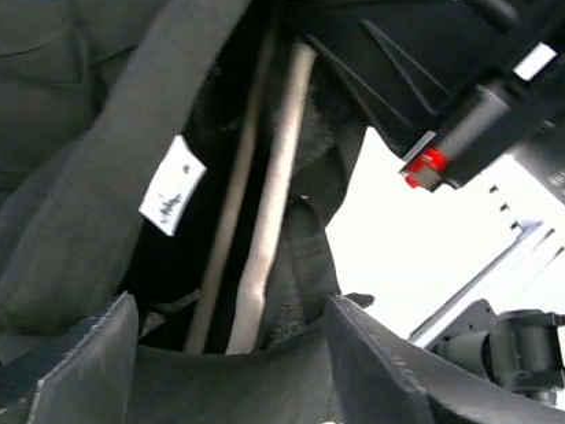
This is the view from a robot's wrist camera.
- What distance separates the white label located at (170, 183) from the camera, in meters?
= 0.196
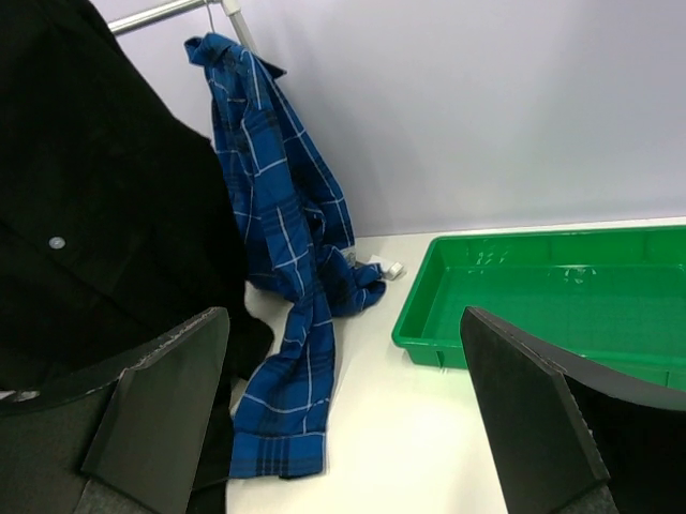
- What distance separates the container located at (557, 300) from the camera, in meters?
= 0.606
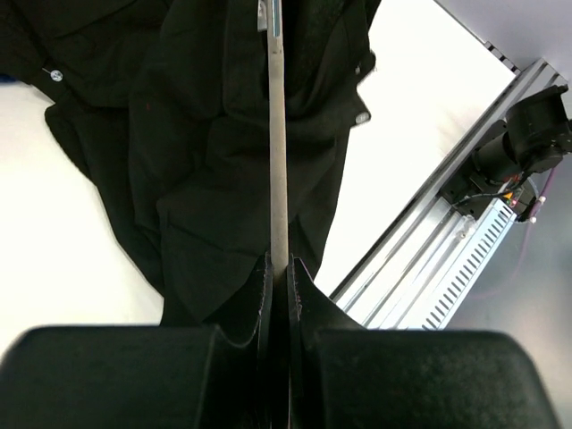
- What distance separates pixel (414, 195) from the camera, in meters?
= 0.507
